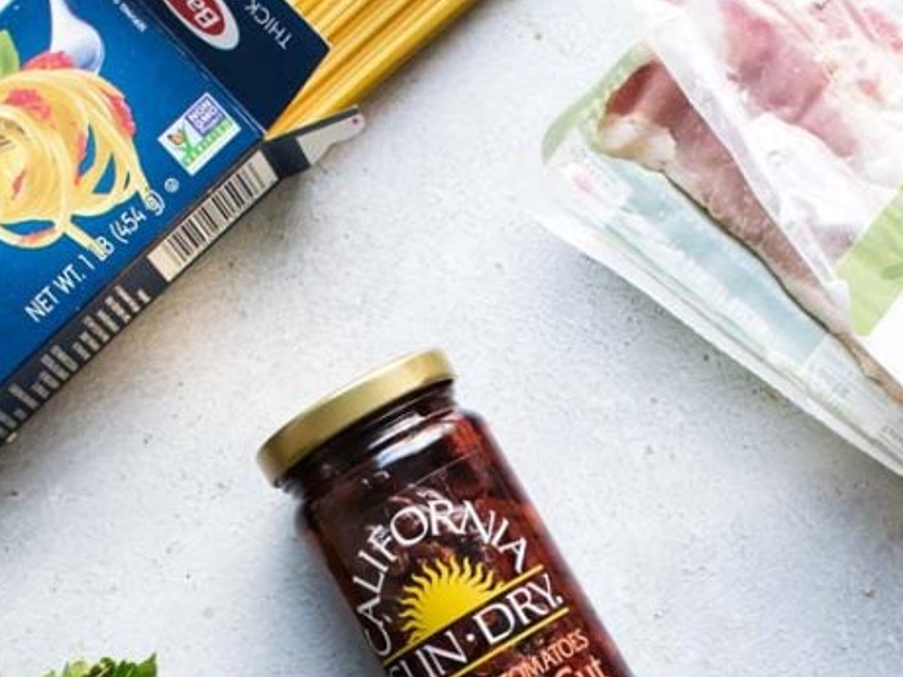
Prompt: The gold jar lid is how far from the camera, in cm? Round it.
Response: 68 centimeters

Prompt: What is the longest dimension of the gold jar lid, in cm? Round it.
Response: 5 centimeters

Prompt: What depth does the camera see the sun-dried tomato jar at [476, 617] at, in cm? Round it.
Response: 68 centimeters

